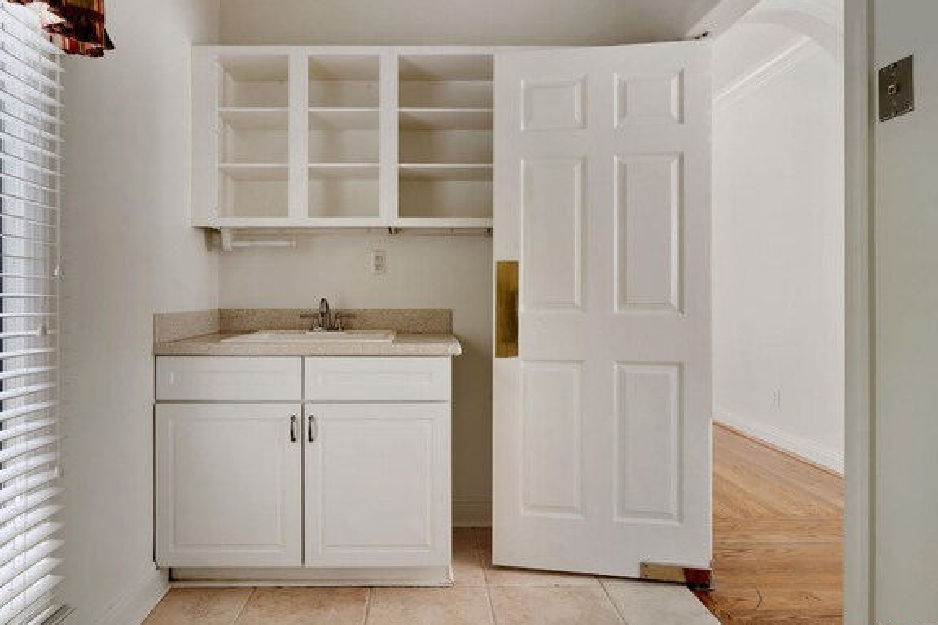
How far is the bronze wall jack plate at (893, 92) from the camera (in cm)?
124.0
